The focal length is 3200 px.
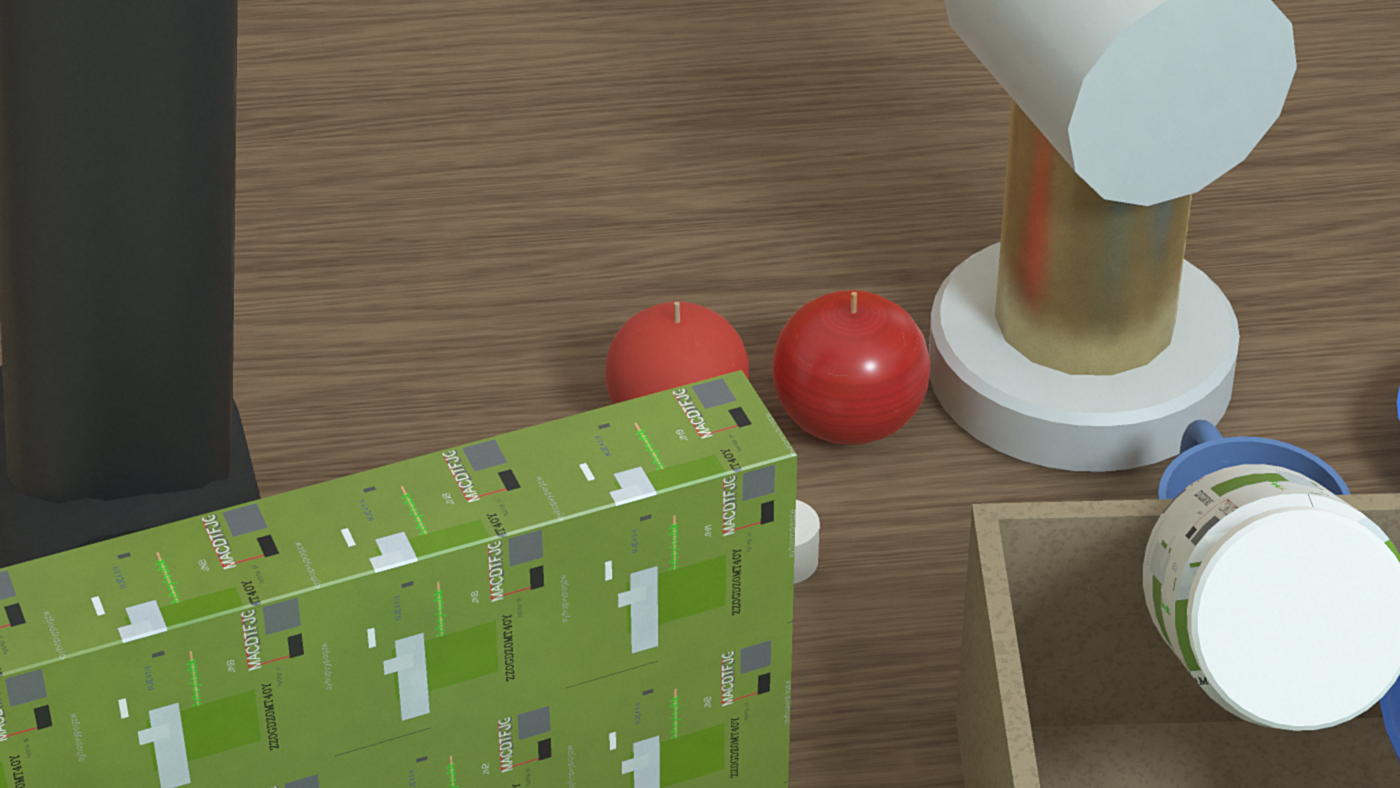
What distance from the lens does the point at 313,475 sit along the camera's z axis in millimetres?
1432

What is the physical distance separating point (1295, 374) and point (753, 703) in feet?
1.287

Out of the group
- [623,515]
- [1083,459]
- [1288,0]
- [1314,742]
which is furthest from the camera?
[1288,0]

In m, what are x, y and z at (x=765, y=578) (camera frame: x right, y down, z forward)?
(0.024, 0.068, 1.175)

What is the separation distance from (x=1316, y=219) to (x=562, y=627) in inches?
22.74

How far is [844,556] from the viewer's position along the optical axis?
1392 millimetres

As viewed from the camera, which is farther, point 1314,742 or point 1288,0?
point 1288,0

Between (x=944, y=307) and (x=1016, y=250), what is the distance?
66 millimetres

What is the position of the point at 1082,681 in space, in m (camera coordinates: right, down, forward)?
(0.155, 0.116, 1.295)

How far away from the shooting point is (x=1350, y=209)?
1580 mm

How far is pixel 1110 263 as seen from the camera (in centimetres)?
138.9

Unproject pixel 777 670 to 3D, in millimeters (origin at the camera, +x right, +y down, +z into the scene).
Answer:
(29, 104, 1209)

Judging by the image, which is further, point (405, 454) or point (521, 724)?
point (405, 454)

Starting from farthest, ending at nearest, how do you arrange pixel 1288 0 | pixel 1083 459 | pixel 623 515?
1. pixel 1288 0
2. pixel 1083 459
3. pixel 623 515

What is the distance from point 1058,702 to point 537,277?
1.222 feet

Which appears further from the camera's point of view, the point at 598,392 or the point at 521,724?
the point at 598,392

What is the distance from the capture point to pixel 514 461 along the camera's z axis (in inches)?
44.76

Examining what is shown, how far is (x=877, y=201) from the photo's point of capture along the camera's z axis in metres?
1.584

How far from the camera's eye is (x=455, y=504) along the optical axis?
112.0 cm

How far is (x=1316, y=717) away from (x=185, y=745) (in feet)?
1.298

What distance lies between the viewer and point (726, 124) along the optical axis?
1.633 m

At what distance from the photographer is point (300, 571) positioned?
1.094 m

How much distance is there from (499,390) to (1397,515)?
1.426ft
